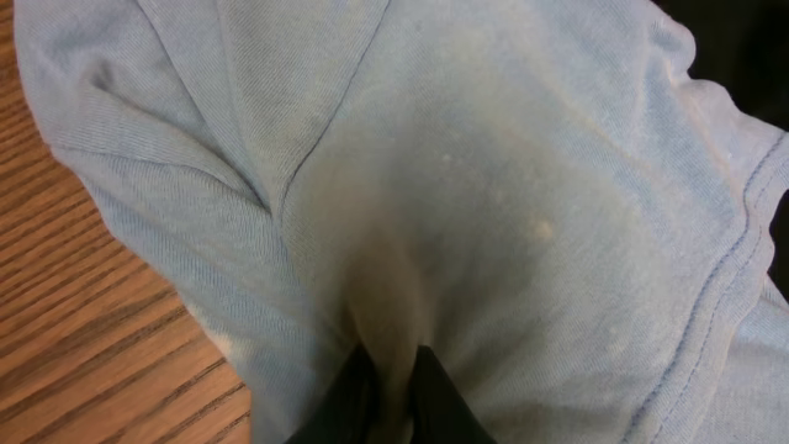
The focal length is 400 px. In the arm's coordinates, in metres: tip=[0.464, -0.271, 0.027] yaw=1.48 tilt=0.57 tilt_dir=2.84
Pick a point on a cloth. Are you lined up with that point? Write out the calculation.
Cloth: at (453, 176)
Spot straight below the gripper: (386, 360)
Offset right in the image ~ 0.019 m
Offset up in the image ~ 0.049 m
Image right, in the arm's axes = (cos(yaw), sin(yaw)) = (cos(1.48), sin(1.48)) = (0.091, 0.996)
Image up, in the arm's axes = (-sin(yaw), cos(yaw)) = (-0.996, 0.091)
Move = offset right * image right + offset up * image up = 0.019 * (0.091, 0.996) + 0.049 * (-0.996, 0.091) = (-0.047, 0.023) m
Target = tip + move = (0.464, -0.271) + (-0.047, 0.023) = (0.417, -0.248) m
Length of the move = sqrt((-0.047)**2 + 0.023**2) = 0.052 m
Lined up (within 0.02 m)? 0.052 >= 0.02, so no
